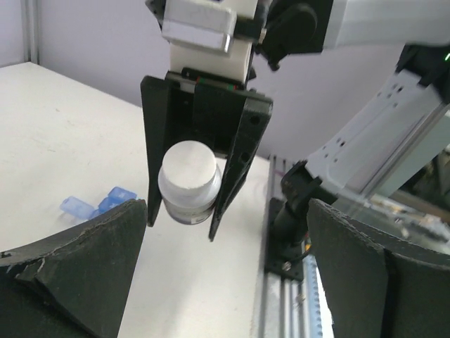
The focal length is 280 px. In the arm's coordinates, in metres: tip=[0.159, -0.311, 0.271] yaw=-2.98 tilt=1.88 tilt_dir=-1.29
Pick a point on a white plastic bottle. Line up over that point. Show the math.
White plastic bottle: pixel (190, 177)
Where the gripper would land: below the image
Offset right in the image ≈ -0.020 m
Offset up in the image ≈ 0.044 m
Image right, in the arm's axes = (cos(yaw), sin(yaw)) = (cos(-2.98), sin(-2.98)) = (-0.987, -0.161)
Image up, in the arm's axes = (-sin(yaw), cos(yaw)) = (0.161, -0.987)
Move = offset right × image right + offset up × image up = -0.020 × (-0.987, -0.161) + 0.044 × (0.161, -0.987) = (0.027, -0.040) m
New position = tip + move = (0.159, -0.311) + (0.027, -0.040) = (0.186, -0.351) m
Length of the move = √(0.027² + (-0.040)²) = 0.048 m
Lined up before moving (within 0.02 m)? 0.048 ≥ 0.02, so no
